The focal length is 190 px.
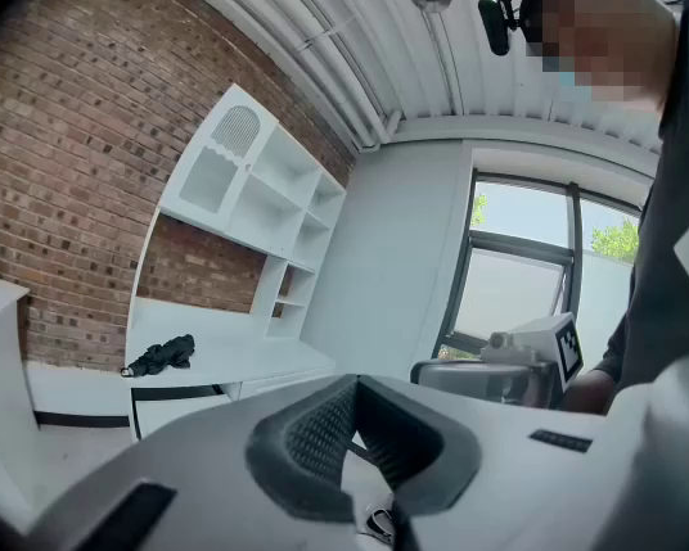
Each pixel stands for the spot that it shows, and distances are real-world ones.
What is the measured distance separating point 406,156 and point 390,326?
156.0cm

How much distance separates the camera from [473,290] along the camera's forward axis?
4.417 ft

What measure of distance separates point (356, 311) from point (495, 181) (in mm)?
1726

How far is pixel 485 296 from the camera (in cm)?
129.1

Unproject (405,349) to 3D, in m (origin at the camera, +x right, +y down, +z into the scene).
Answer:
(0.412, 0.508, 1.216)

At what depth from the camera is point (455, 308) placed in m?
1.362

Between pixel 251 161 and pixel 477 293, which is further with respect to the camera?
pixel 477 293

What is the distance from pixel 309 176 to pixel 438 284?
114.0 centimetres

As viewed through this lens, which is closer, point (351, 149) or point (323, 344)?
point (323, 344)

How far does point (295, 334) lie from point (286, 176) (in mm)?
1117

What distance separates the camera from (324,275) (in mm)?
1688

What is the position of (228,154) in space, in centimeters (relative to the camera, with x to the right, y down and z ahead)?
(-52.3, -54.1, 72.3)

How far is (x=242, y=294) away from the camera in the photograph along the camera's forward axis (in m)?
1.257

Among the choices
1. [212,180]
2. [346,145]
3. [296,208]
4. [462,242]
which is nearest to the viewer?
[212,180]

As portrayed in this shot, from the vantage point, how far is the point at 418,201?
1441 millimetres

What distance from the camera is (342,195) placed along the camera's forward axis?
1441 millimetres

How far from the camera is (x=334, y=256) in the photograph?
168.9 cm

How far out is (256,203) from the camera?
3.725 ft

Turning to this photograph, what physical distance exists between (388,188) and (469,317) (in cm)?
129.2

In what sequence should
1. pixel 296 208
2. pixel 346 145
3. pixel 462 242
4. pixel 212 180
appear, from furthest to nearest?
pixel 346 145, pixel 462 242, pixel 296 208, pixel 212 180

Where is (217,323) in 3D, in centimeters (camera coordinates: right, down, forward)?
(-77.5, 28.3, 105.2)

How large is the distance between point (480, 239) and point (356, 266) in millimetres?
1024

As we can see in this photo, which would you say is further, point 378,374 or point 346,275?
point 346,275
